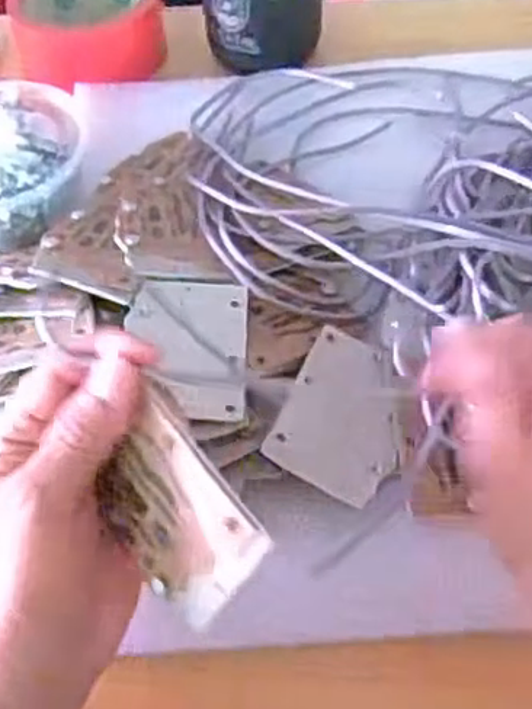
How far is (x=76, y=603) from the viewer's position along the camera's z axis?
32.1 cm

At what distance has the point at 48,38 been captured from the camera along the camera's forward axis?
1.947 feet

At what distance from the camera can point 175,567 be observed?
310mm

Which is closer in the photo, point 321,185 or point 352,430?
point 352,430

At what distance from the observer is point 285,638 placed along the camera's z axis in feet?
1.16

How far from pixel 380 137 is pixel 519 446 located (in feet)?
0.92

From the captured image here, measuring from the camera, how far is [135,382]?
1.027ft

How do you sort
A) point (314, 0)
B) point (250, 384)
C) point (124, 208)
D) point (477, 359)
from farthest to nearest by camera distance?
point (314, 0), point (124, 208), point (250, 384), point (477, 359)

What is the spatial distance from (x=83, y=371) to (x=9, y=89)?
0.29 meters

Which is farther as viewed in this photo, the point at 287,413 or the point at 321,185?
the point at 321,185

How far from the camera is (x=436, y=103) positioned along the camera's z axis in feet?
1.84

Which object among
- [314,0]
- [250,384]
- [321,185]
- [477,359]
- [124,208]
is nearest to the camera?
[477,359]

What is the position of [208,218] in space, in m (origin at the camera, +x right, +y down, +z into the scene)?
(-0.030, -0.069, 0.481)

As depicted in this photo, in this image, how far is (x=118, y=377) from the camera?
1.017 ft

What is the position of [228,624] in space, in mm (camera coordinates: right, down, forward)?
(-14, 104, 350)

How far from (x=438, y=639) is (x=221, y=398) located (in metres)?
0.13

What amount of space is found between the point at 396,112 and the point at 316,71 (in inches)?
2.49

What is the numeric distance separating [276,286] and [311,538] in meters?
0.14

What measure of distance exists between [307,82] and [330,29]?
2.87 inches

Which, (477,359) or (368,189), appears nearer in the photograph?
(477,359)

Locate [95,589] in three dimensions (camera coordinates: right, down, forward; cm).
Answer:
(-6.2, 8.5, 32.6)

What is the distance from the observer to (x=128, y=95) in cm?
59.7

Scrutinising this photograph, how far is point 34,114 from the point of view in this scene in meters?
0.53
